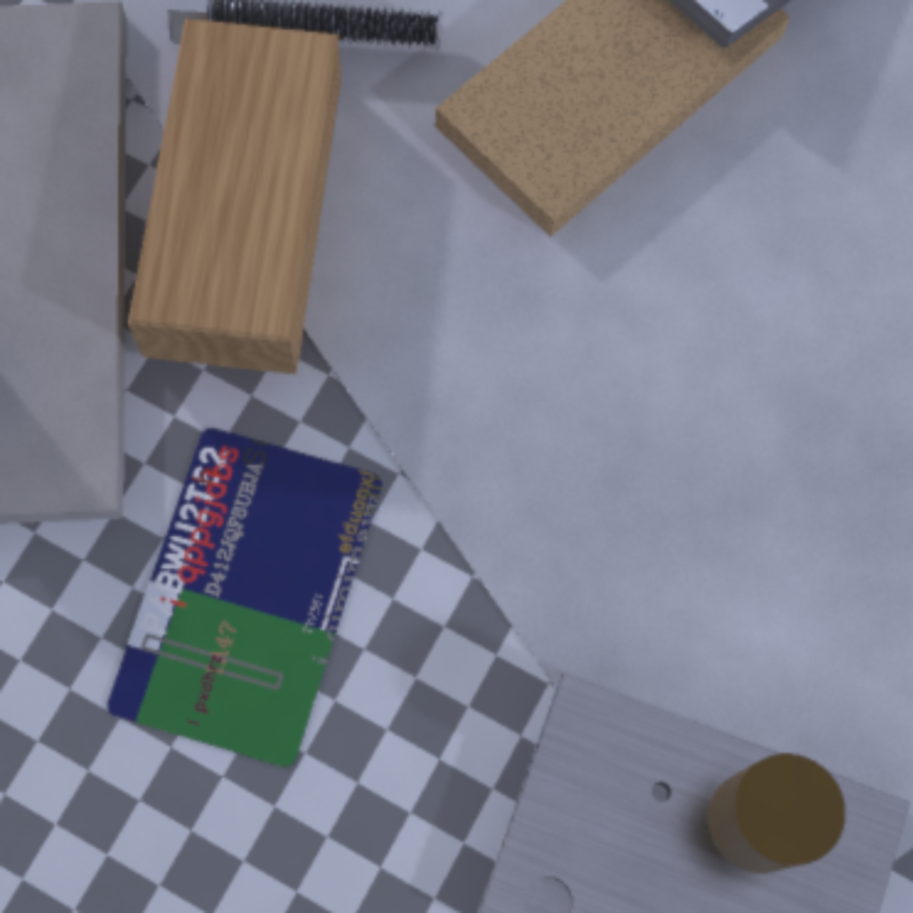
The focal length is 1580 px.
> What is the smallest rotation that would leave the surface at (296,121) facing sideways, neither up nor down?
90°
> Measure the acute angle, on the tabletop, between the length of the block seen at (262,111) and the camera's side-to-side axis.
84°
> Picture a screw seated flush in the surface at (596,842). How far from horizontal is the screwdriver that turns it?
90°
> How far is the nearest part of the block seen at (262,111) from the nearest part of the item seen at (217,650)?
18 millimeters
